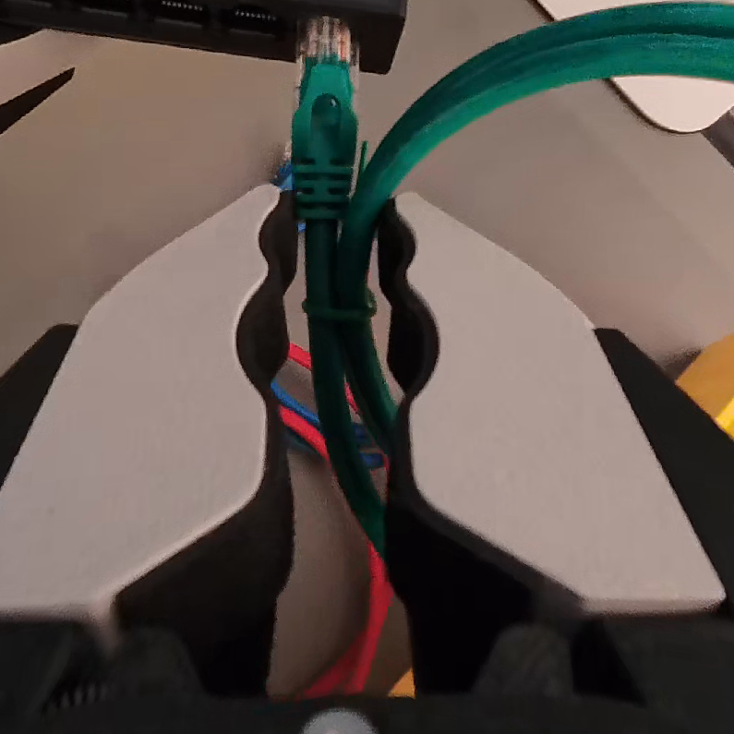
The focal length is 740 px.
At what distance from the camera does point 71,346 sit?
0.09 meters

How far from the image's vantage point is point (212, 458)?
7.9 cm

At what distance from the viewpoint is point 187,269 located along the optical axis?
0.10 metres

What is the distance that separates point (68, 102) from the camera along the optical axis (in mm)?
334

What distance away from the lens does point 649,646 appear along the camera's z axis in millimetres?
66

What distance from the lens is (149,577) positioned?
0.228 feet

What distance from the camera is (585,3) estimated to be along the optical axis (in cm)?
39.2

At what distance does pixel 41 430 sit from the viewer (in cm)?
8.2
